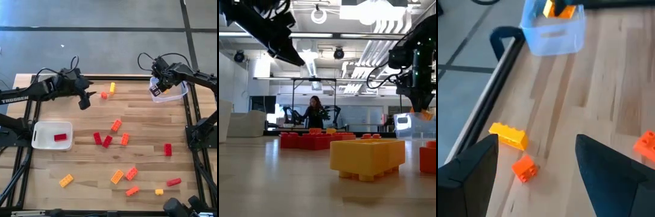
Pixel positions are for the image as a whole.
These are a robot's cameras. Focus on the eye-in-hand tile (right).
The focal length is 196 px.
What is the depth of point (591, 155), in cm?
8.8
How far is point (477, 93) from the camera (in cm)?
172.3
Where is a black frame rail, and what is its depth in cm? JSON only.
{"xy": [481, 114], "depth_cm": 39.0}
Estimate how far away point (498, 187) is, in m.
0.313
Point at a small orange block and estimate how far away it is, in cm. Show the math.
Pixel: (524, 169)
Opposite edges: (516, 175), (534, 162)
Size in pixels = sqrt((534 - 516)^2 + (175 - 162)^2) = 22 px
Actual size: about 3.2 cm
Depth = focal length * actual size / size in pixels = 196 * 3.2 / 22 = 28.5 cm
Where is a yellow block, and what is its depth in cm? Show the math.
Pixel: (508, 135)
Opposite edges: (489, 127), (527, 142)
Size in pixels = sqrt((527 - 489)^2 + (142 - 127)^2) = 41 px
Actual size: about 7.2 cm
Depth = focal length * actual size / size in pixels = 196 * 7.2 / 41 = 34.4 cm
